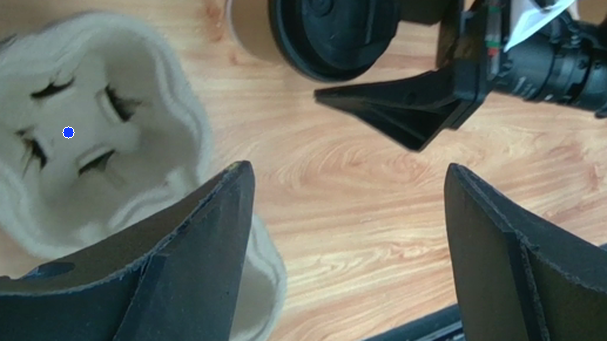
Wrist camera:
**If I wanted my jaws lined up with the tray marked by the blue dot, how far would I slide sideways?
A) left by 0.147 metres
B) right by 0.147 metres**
A) left by 0.147 metres

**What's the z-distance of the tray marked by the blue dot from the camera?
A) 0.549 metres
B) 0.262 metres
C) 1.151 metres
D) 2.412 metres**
B) 0.262 metres

